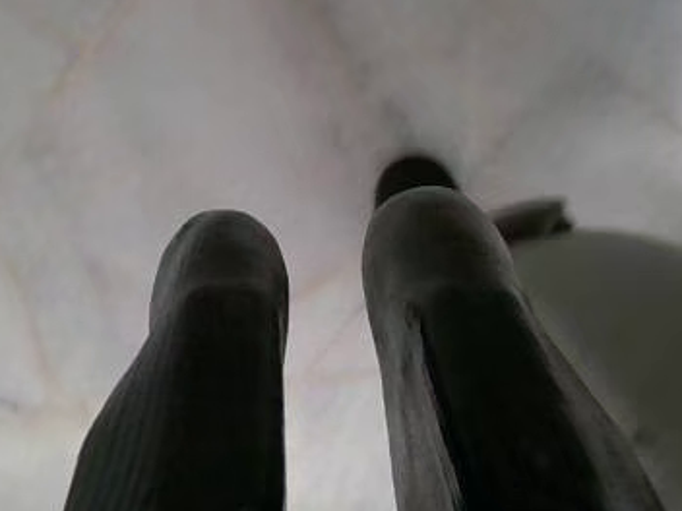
is pixel [113, 142] closer than 280 mm to the camera
no
Judge whether pixel [88, 115] lies more than 1000 mm away from the camera.
no
What distance is there between pixel [219, 136] and pixel [630, 113]? (in millimetres) No need to be exact.
312 mm
Can you tell how far pixel [171, 49] is from the camera? (in millimetres) No need to be exact.
609 mm
I want to know how far pixel [464, 4] is from the camera. (in millimetres) No need to be exact.
601 mm
What's the z-distance of pixel [132, 242] from the camera? (in millimetres) No need to be exact.
633 mm
How much distance separates the camera from pixel [630, 113]? (in millimetres) No need to be exact.
614 mm
How far does pixel [219, 136] lie from the point of view of this shot? (in millimetres) No need to be exact.
618 mm
